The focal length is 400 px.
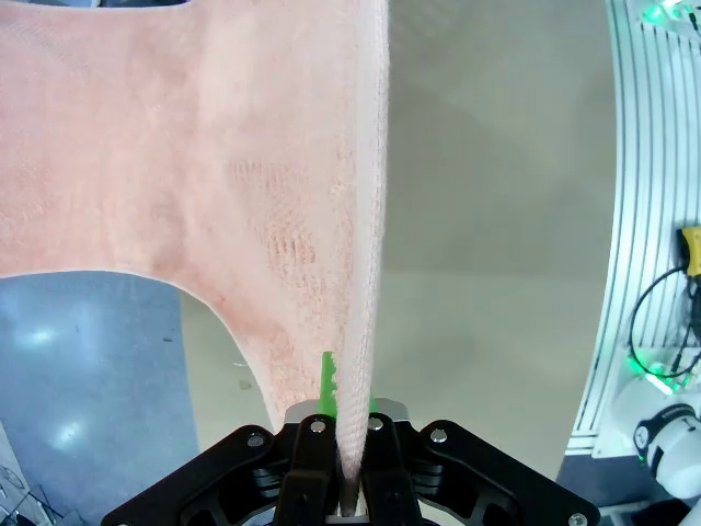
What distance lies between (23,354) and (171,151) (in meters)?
2.412

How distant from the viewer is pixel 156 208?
49.3cm

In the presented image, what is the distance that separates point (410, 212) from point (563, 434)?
0.399 metres

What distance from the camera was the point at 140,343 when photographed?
1654mm

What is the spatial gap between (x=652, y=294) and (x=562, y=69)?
0.435 metres

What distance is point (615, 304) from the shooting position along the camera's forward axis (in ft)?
1.923

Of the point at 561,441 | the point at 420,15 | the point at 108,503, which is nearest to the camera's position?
the point at 420,15

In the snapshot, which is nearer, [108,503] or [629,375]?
[629,375]

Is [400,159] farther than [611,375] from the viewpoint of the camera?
No

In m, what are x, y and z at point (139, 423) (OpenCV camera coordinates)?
(-1.093, 0.801, 1.761)

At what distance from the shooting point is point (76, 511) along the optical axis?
2143mm

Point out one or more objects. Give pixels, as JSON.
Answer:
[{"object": "towel", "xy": [220, 164]}]

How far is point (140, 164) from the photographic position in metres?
0.484

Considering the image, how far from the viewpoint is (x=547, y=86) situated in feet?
1.364

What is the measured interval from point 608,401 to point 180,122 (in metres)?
0.857

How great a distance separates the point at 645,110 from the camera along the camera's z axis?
510mm

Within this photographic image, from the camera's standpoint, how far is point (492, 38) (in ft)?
1.366

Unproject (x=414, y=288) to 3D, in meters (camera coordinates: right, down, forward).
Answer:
(0.081, 0.025, 0.495)
